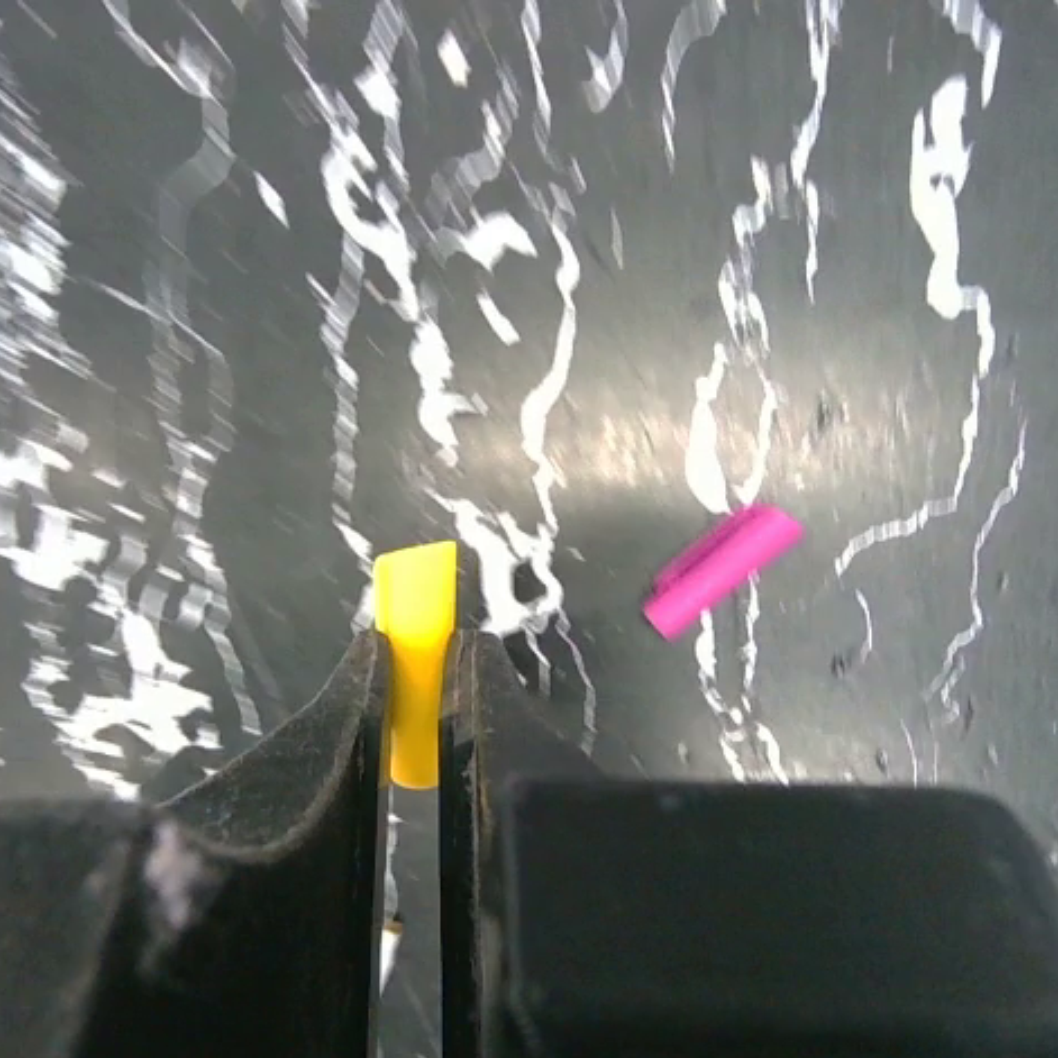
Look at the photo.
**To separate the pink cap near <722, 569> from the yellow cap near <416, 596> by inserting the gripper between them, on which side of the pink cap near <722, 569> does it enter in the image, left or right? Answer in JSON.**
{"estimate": "left"}

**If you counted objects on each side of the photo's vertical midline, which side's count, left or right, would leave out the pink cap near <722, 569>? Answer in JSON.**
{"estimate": "left"}

